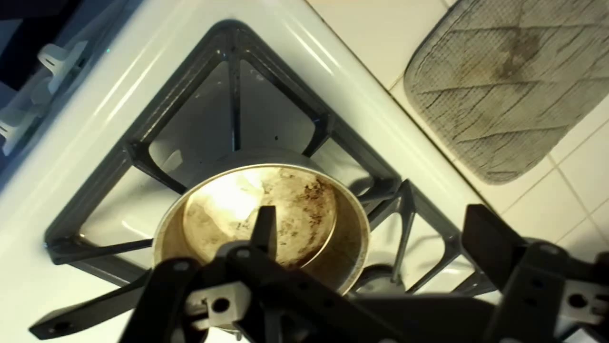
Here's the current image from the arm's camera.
| range to the small metal pot near [304, 228] | 328 millimetres |
| range to the point at [132, 302] | 269 millimetres |
| range to the point at [594, 191] | 433 millimetres |
| range to the point at [73, 279] | 337 millimetres |
| range to the point at [108, 204] | 322 millimetres |
| range to the point at [221, 241] | 316 millimetres |
